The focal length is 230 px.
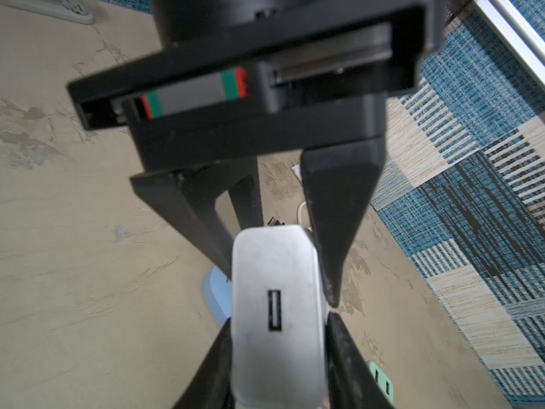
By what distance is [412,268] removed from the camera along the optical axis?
22.51 inches

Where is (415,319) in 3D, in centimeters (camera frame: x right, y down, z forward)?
(30.4, 22.8, 47.8)

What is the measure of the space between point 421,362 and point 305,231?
0.513 m

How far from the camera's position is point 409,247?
0.607 m

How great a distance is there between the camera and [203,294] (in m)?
0.268

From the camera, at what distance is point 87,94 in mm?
71

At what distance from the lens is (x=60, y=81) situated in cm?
29.2

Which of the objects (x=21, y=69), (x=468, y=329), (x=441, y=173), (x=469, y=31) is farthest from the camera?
(x=468, y=329)

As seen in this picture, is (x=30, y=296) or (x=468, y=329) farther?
(x=468, y=329)

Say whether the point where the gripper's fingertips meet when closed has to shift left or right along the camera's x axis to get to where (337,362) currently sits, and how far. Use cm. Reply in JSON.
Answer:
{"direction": "right", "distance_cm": 1.8}

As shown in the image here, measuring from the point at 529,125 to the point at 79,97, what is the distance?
643 millimetres

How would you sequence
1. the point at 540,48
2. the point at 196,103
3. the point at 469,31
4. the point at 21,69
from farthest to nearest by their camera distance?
1. the point at 469,31
2. the point at 540,48
3. the point at 21,69
4. the point at 196,103

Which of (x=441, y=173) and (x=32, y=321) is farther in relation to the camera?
(x=441, y=173)

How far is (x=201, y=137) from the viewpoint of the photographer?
0.067m

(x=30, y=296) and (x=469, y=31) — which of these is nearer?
(x=30, y=296)

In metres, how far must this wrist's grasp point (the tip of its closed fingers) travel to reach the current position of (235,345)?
0.023

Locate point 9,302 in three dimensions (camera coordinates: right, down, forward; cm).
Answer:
(-20.4, 7.1, 18.7)

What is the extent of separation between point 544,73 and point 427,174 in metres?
0.233

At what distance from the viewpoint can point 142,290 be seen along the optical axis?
238 mm

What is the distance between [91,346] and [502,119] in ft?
2.279

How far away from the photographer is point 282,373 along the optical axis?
7.5 cm

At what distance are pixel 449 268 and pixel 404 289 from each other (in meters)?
0.161

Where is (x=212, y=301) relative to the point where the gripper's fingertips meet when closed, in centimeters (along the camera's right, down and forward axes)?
(-6.9, 4.8, 15.8)

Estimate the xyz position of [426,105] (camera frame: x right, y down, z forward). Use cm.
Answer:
(34.1, -20.5, 49.3)

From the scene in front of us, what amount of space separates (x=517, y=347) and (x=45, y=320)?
33.95 inches

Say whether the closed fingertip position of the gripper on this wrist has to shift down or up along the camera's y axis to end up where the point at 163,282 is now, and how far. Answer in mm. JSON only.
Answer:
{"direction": "down", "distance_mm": 27}

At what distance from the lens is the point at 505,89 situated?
16.24 inches
